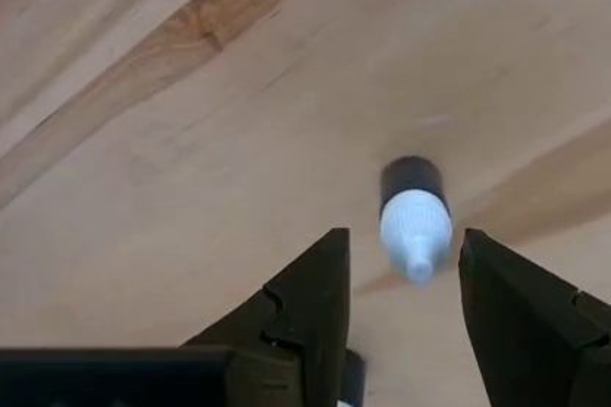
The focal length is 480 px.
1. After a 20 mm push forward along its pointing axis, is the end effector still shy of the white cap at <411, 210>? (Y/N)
N
